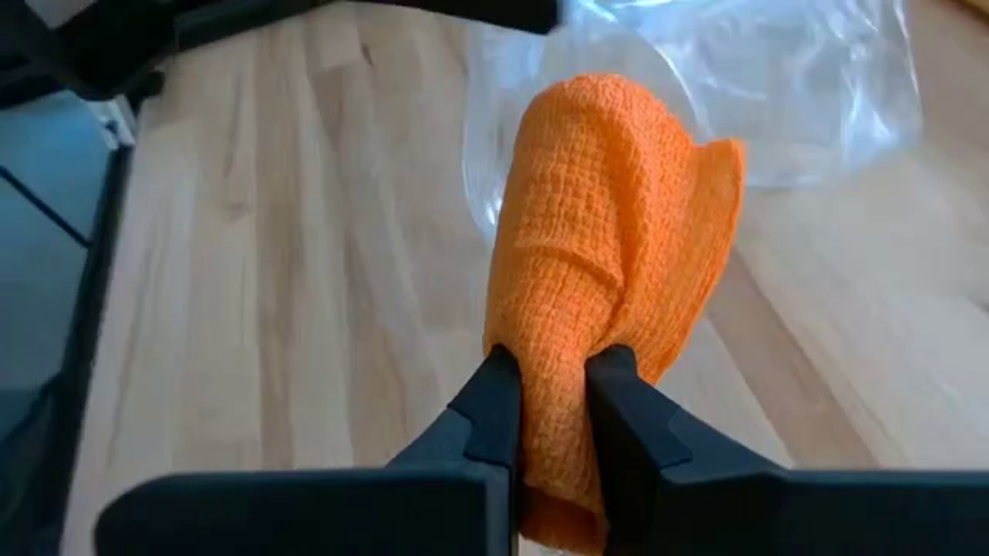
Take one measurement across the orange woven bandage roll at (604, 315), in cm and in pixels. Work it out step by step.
Actual size ≈ 4.3 cm
Opposite edges: (488, 288), (688, 336)
Size in pixels = √((688 − 488)² + (336 − 288)²) = 206 px
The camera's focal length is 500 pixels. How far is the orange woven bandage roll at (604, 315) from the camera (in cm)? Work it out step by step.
Distance = focal length × actual size / size in pixels = 500 × 4.3 / 206 = 10.4 cm
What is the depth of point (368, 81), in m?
0.37
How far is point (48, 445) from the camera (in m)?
0.25
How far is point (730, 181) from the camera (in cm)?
10.8
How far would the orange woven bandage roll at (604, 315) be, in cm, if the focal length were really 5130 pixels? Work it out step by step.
Distance = focal length × actual size / size in pixels = 5130 × 4.3 / 206 = 107.1 cm
